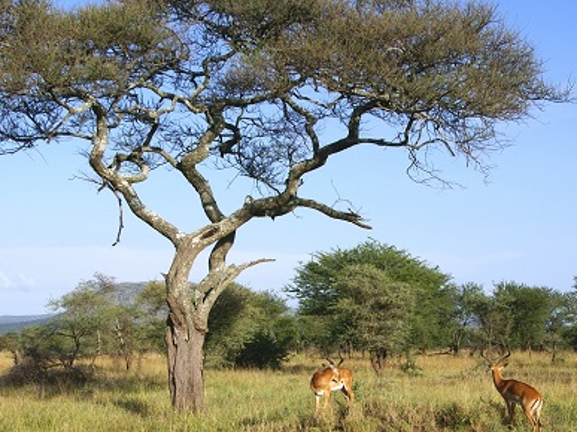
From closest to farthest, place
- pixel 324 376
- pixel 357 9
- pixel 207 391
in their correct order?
pixel 324 376
pixel 357 9
pixel 207 391

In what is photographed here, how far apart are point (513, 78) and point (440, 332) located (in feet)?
74.7

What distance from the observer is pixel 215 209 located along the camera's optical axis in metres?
14.5

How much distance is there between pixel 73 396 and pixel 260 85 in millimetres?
7103

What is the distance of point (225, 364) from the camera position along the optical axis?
2663 centimetres

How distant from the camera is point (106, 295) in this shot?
3236cm

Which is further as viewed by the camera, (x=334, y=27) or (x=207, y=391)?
(x=207, y=391)

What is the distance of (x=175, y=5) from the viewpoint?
14.9 m

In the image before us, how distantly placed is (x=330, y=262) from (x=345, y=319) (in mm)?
6170

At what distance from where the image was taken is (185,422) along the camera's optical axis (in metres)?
11.3

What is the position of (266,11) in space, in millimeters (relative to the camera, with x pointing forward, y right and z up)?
(14228, -396, 3615)

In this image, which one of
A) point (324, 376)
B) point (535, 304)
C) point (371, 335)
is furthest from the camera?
point (535, 304)

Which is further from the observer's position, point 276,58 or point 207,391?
point 207,391

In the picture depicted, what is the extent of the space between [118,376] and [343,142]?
10996mm

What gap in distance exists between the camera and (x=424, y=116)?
13729mm

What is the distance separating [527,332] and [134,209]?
29846 mm

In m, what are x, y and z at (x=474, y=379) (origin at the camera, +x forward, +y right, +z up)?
(19.57, 4.53, -3.97)

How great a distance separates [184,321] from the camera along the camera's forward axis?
1328 centimetres

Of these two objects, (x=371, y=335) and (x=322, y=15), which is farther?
(x=371, y=335)

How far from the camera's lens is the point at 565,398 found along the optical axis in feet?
44.0

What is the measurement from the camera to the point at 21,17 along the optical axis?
13.4 m

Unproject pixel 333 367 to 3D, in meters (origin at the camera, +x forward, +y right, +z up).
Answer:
(12.09, 0.67, -2.28)

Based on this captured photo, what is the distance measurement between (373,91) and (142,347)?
18630 millimetres
